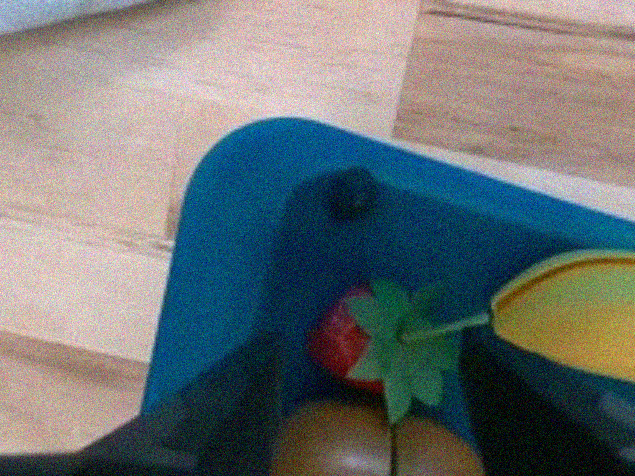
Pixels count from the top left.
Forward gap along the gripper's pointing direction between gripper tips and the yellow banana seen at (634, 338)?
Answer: 1.4 centimeters
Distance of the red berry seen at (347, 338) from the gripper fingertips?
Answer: 2.8 centimeters
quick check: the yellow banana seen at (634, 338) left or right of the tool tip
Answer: Right
